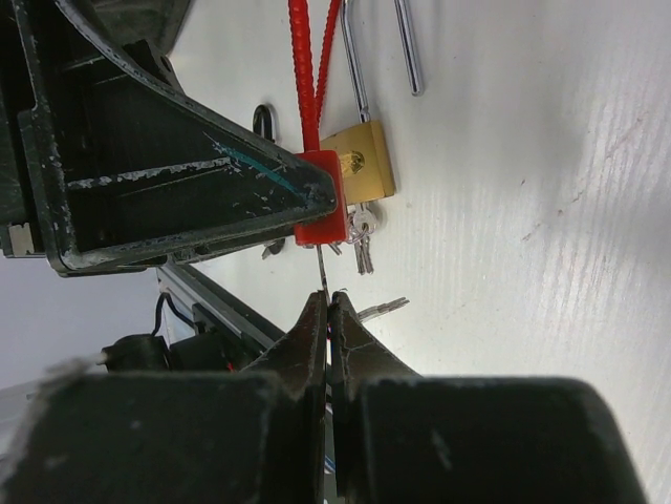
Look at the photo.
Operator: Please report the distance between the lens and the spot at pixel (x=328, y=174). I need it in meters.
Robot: It's 0.127 m away.
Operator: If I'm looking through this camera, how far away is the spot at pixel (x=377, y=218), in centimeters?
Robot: 25.9 cm, roughly.
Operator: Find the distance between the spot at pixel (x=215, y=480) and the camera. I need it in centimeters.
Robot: Roughly 2.9 cm.
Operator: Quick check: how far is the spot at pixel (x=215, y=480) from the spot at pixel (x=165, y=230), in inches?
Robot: They're about 4.4 in apart.
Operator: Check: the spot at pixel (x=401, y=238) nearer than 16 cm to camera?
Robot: No.
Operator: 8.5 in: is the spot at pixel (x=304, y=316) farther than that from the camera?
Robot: No.
